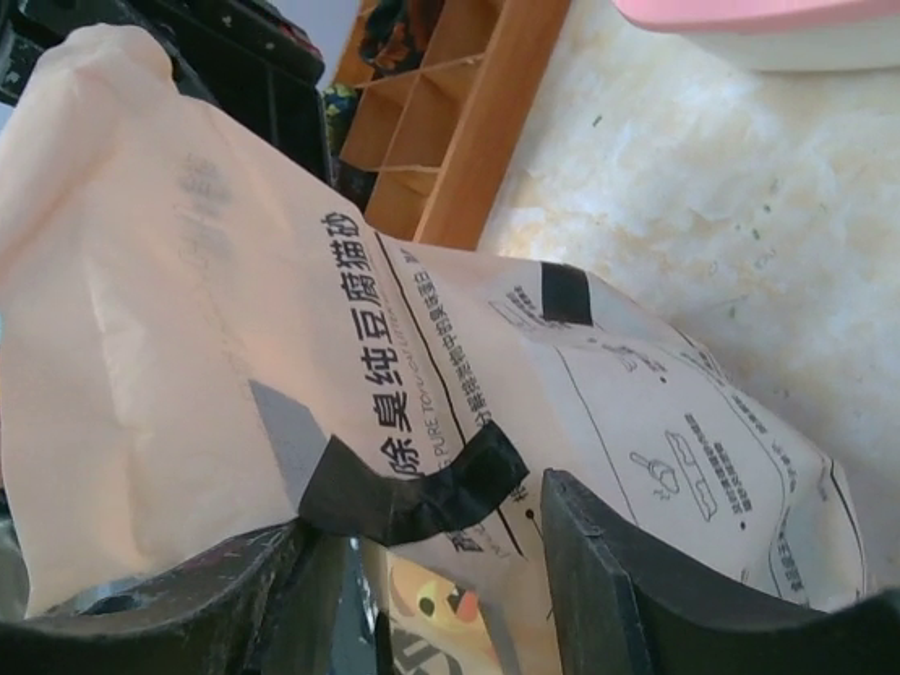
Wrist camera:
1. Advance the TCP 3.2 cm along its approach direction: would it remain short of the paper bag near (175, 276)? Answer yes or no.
no
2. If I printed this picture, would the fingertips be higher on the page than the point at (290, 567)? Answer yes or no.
Yes.
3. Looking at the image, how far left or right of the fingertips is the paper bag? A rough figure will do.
From here, 5 cm left.
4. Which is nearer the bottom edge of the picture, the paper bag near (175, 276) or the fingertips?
The fingertips are closer to the bottom edge than the paper bag near (175, 276).
